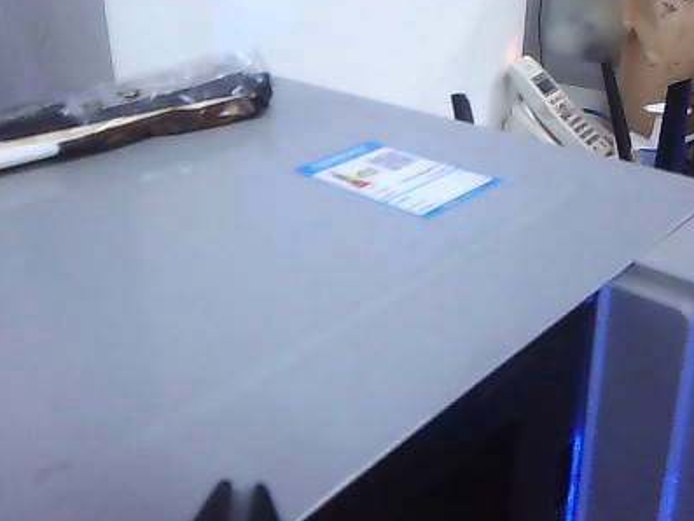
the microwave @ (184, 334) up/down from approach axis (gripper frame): Down: 5.3 cm.
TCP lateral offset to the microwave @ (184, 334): Left: 2.6 cm.
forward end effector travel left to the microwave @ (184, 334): 9.1 cm.
